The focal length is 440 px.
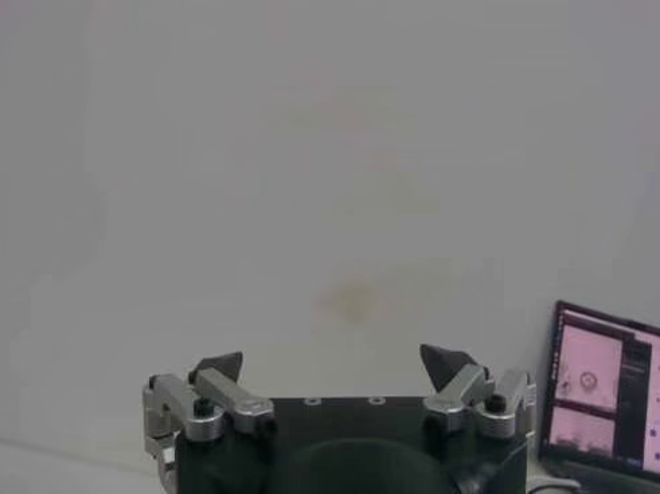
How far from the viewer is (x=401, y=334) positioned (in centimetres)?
69.0

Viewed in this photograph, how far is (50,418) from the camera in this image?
1.983 ft

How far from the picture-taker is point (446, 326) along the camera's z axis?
27.64 inches

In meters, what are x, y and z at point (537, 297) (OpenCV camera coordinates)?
(0.335, 0.082, 0.727)

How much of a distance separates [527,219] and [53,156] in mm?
740

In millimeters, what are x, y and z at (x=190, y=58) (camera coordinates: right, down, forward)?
(-209, -282, 657)

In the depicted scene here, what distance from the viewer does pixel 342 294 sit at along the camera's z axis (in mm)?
676

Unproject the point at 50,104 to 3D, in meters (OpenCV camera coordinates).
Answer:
(-0.418, -0.214, 0.645)

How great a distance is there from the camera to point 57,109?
645 millimetres

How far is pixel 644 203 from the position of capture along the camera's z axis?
2.489 feet

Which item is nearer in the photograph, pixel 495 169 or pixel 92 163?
pixel 92 163

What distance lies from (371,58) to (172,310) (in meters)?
0.484

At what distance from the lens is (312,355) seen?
2.189ft

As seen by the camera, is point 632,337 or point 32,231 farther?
point 632,337

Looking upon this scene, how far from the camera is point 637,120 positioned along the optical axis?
755 millimetres

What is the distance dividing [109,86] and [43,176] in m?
0.166

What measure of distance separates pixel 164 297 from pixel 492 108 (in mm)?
585

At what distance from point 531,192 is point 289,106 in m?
0.409

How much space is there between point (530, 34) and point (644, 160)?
0.287m

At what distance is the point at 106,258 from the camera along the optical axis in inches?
25.13

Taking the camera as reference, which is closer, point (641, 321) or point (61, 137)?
point (61, 137)
